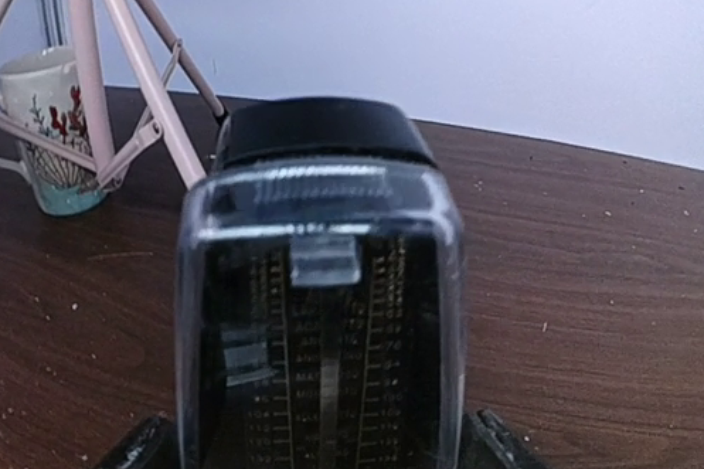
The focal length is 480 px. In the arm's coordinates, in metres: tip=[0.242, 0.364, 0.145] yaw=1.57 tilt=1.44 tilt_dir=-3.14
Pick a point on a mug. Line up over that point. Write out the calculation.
Mug: pixel (37, 94)
Where the gripper would land: (316, 441)
Offset right in the image ~ -0.219 m
Offset up in the image ~ 0.275 m
Image right, in the arm's axes = (cos(yaw), sin(yaw)) = (cos(1.57), sin(1.57)) = (0.001, 1.000)
Image up, in the arm's axes = (-sin(yaw), cos(yaw)) = (-1.000, 0.001)
Move = offset right * image right + offset up * image up = -0.219 * (0.001, 1.000) + 0.275 * (-1.000, 0.001) = (-0.275, -0.219) m
Goal = tip + move = (0.242, 0.364) + (-0.275, -0.219) = (-0.033, 0.145) m
Length of the move = sqrt((-0.275)**2 + (-0.219)**2) = 0.352 m
Lined up before moving (within 0.02 m)? 0.352 >= 0.02, so no
